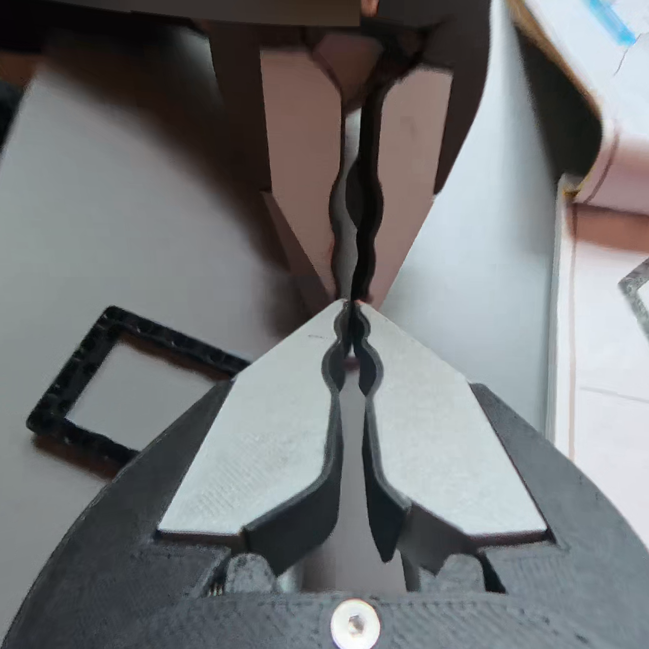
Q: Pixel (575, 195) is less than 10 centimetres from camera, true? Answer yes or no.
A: No
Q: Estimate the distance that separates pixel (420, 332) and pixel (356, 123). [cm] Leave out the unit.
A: 13.0
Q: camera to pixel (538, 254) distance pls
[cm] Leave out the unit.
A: 19.6
